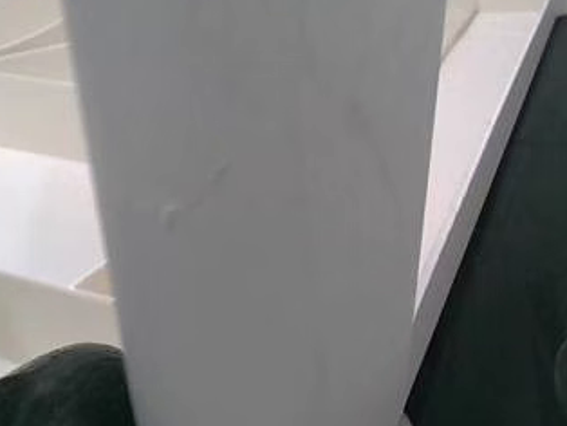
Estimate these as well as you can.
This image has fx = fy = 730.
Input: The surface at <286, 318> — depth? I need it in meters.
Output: 0.064
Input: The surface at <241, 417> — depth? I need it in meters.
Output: 0.069
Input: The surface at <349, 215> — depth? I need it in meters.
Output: 0.062
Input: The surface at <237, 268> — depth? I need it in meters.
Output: 0.062
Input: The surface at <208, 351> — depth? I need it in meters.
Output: 0.066
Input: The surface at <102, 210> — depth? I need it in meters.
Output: 0.067
